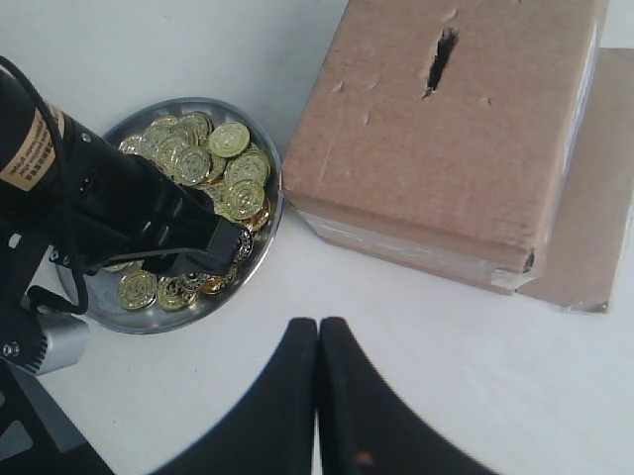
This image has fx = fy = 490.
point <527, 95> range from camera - 24 cm
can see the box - Yes
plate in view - Yes
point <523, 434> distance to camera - 29 cm
